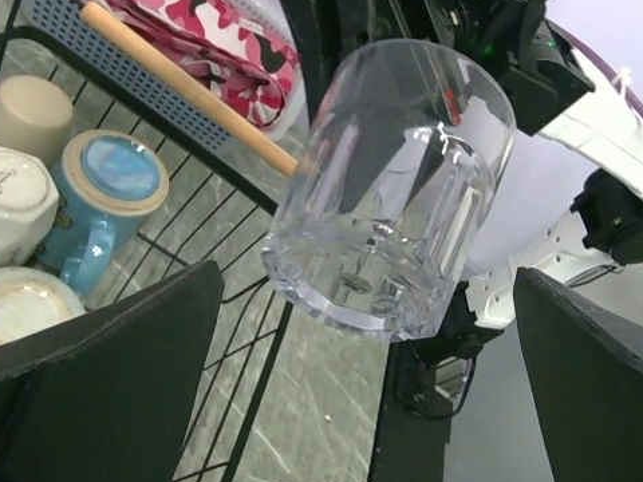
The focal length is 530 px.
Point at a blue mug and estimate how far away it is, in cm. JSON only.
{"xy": [110, 177], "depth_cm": 41.6}
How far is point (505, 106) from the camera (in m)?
0.20
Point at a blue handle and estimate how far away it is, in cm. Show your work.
Location: (83, 269)
Edge pixels: (79, 248), (106, 267)
Size in the image = sqrt((106 - 79)^2 + (267 - 248)^2) = 33 px
Physical size ≈ 2.7 cm
Distance from the camera = focal length * physical size / size in the image = 530 * 2.7 / 33 = 43.4 cm
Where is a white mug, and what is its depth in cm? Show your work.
Location: (8, 193)
Edge pixels: (9, 150), (9, 265)
Size in the image = 265 - 150 = 115 px
Physical size ≈ 8.5 cm
Distance from the camera = focal length * physical size / size in the image = 530 * 8.5 / 115 = 39.2 cm
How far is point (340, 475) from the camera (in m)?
0.59
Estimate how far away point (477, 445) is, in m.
0.77
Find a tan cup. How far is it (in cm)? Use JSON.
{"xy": [27, 115], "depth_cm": 40.4}
